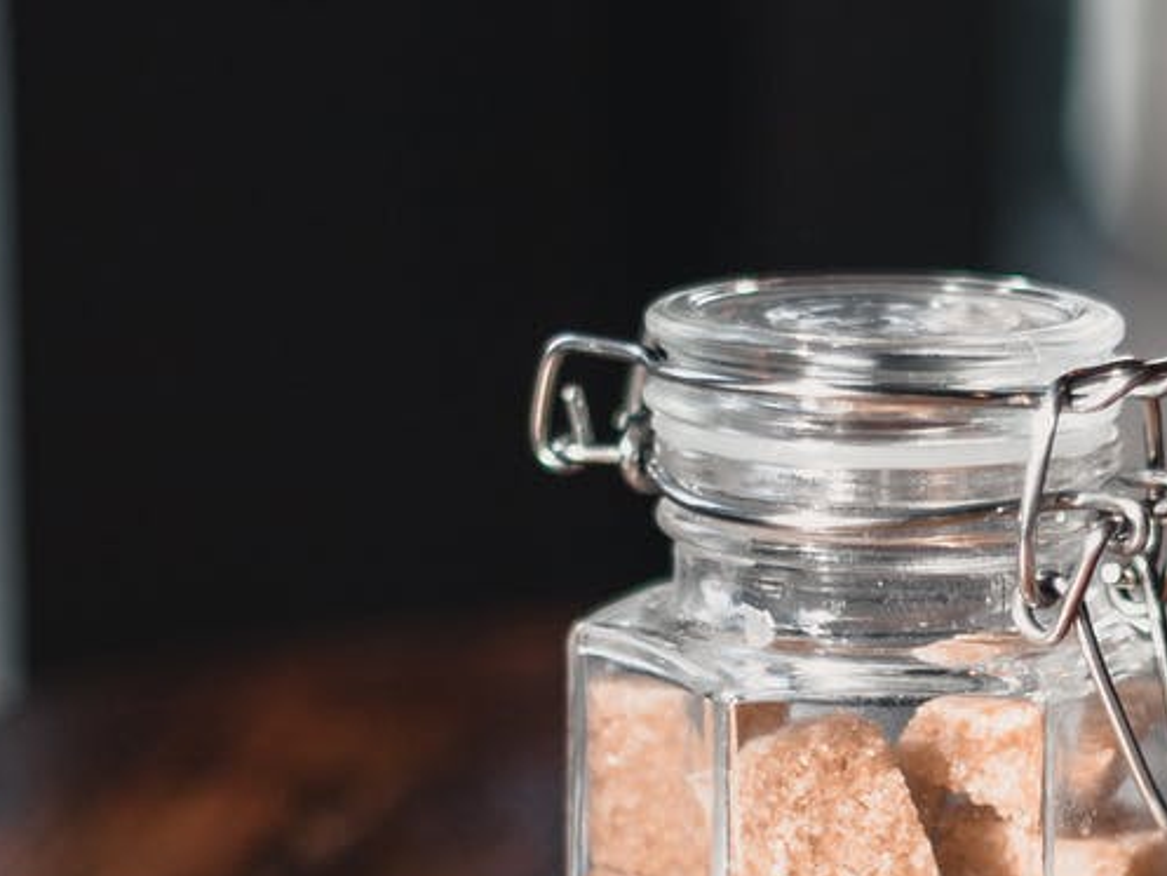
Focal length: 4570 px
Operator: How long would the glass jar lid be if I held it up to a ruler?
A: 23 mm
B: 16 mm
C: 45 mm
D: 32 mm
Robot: C
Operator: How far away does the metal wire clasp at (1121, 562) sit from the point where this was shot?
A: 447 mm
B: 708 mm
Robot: A
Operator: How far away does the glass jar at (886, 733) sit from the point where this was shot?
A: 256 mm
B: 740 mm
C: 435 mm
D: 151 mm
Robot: C
